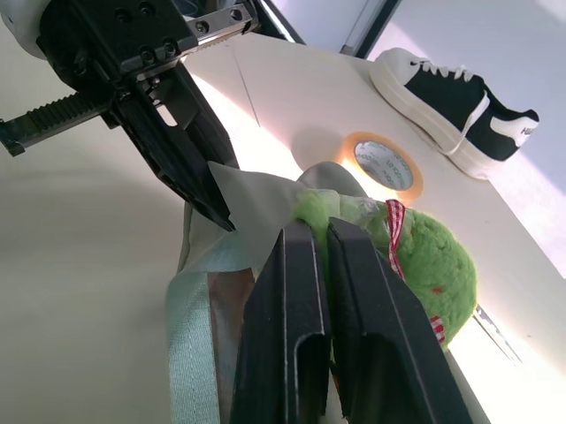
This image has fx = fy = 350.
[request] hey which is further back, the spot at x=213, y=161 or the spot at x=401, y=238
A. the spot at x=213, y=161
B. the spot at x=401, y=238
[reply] A
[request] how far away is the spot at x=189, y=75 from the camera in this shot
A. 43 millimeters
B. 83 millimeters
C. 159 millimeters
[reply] C
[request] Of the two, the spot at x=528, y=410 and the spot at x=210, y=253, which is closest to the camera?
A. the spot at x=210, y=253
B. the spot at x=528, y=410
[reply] A
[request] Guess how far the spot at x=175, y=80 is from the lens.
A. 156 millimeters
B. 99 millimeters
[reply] A
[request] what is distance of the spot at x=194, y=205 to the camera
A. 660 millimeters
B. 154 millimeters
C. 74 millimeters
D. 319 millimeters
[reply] B
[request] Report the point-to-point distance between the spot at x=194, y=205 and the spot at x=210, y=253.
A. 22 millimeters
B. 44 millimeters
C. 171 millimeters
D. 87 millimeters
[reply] A
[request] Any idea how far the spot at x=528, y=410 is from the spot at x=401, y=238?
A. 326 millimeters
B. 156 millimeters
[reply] A
